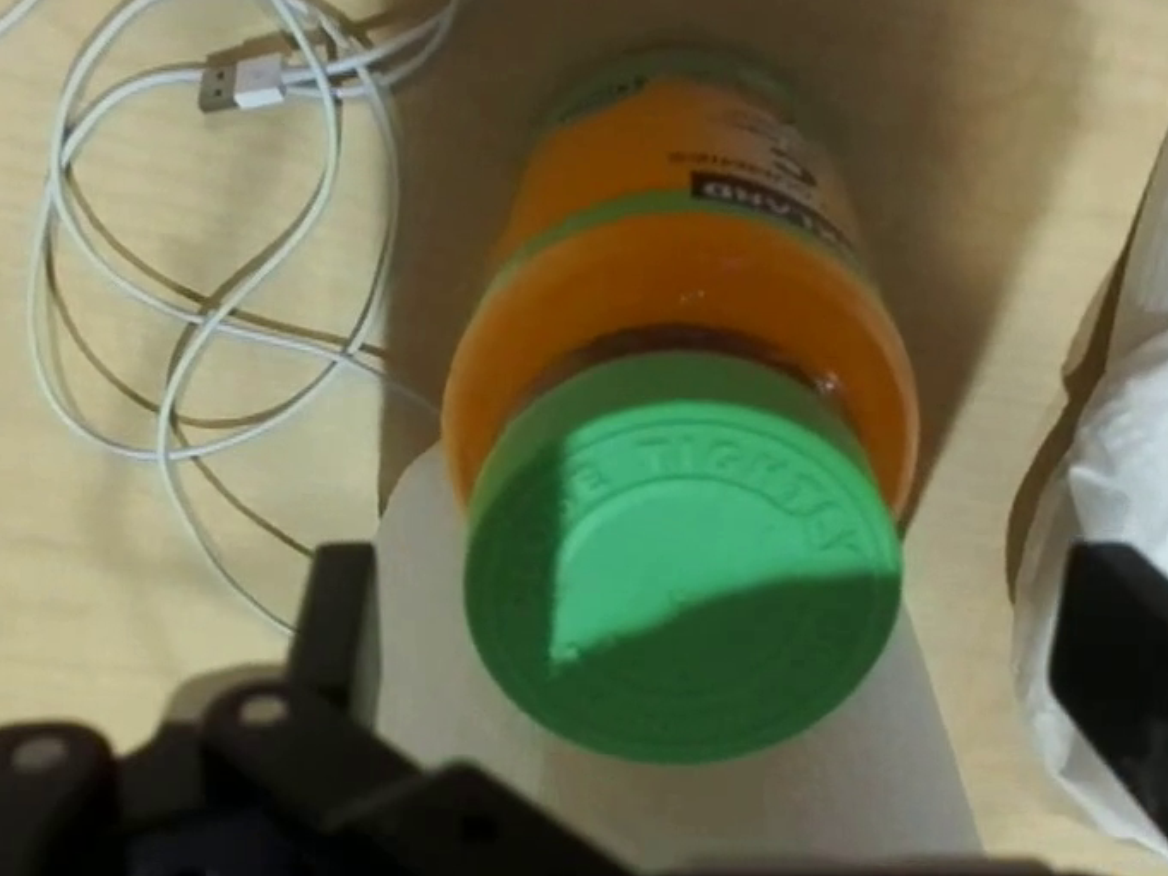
Width of the green lid please.
[a] 1.3 inches
[b] 0.7 inches
[c] 2.6 inches
=> [c] 2.6 inches
